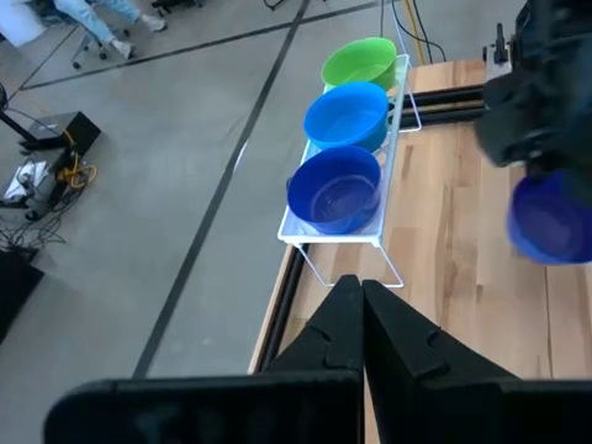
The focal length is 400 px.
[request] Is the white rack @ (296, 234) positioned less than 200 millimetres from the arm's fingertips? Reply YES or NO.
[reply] NO
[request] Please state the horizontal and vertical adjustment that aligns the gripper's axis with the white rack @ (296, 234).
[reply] 52 millimetres left; 126 millimetres down
